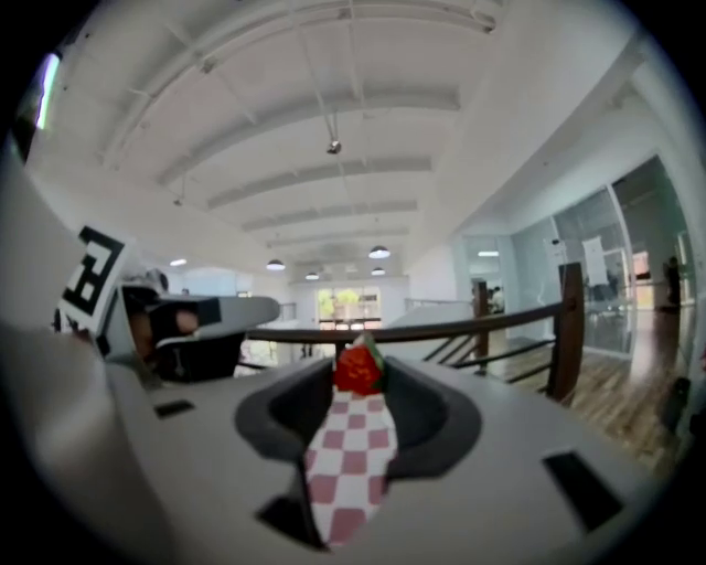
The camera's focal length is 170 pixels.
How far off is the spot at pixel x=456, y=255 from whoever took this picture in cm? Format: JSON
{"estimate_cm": 311}

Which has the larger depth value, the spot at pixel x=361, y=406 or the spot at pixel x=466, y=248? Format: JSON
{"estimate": "spot at pixel x=466, y=248"}

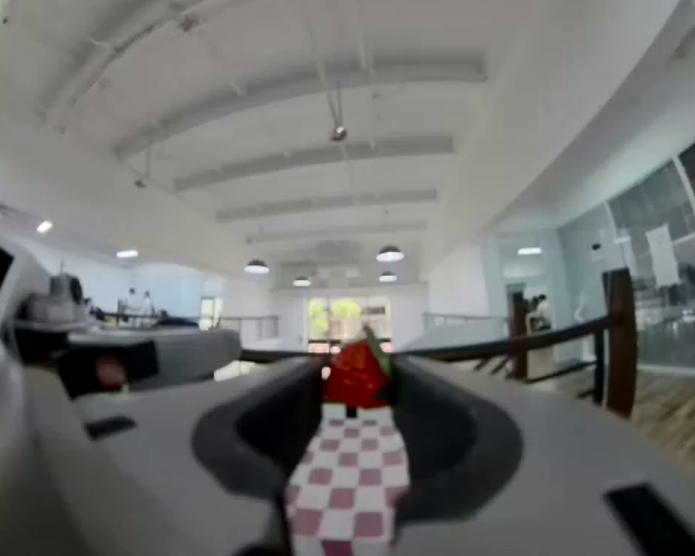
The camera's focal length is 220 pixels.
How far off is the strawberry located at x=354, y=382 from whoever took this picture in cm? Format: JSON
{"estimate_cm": 11}

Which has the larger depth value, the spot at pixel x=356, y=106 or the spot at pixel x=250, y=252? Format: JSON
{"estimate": "spot at pixel x=250, y=252"}

